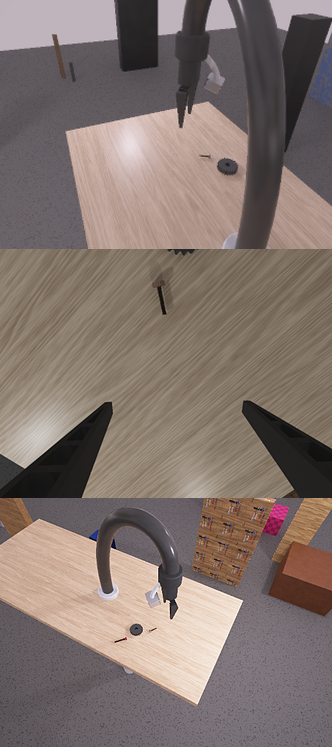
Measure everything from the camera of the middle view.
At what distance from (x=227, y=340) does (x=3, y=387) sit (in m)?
0.253

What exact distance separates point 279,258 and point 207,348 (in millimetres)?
108

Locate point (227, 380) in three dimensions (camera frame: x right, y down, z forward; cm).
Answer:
(7.1, 0.8, 22.5)

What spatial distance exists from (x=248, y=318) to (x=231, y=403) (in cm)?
9.9

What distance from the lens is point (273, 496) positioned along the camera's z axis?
297 millimetres

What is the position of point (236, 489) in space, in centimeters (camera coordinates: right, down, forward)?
(10.2, 17.0, 28.7)

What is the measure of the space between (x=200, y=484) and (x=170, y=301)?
25.1cm

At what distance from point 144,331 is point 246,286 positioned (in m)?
0.113

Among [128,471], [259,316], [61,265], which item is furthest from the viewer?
[128,471]

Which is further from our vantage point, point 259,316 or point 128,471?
point 128,471

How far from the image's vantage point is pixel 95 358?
204 mm

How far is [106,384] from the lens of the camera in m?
0.215

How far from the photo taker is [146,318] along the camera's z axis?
7.64 inches

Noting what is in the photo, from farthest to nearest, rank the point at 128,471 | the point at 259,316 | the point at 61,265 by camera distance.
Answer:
the point at 128,471, the point at 259,316, the point at 61,265

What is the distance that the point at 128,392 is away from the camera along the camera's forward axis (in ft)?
0.725

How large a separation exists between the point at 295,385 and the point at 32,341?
0.300 meters

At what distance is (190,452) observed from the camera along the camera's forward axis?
0.845ft

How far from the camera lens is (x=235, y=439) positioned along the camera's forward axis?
0.838 feet

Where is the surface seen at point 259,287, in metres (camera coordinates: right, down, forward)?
(0.093, -0.087, 0.192)

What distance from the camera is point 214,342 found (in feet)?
0.682

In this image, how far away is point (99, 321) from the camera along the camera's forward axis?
191 millimetres
